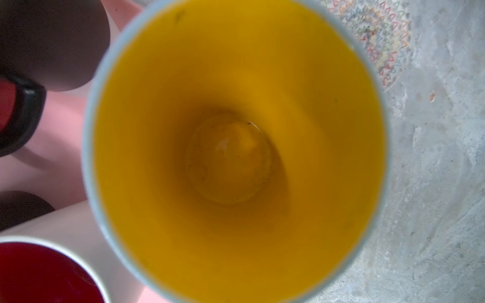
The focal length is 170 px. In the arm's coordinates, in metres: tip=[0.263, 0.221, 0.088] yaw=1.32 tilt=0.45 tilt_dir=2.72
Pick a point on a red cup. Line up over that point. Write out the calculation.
Red cup: pixel (41, 277)
Going straight down, the gripper lands at: (225, 215)
Gap right in the image ≈ -0.141 m
Gap up in the image ≈ -0.031 m
Image right, in the arm's axes = (cos(yaw), sin(yaw)) = (cos(1.32), sin(1.32)) = (0.248, 0.969)
Image up, in the arm's axes = (-sin(yaw), cos(yaw)) = (-0.969, 0.248)
Move = gap right · image right + gap up · image up = -0.141 · (0.248, 0.969) + (-0.031) · (-0.969, 0.248) = (-0.005, -0.144) m
New position = tip + move = (0.263, 0.221) + (-0.005, -0.144) = (0.258, 0.077) m
Distance to move = √((-0.005)² + (-0.144)²) = 0.144 m
Lined up before moving (within 0.02 m)? 0.144 ≥ 0.02, so no
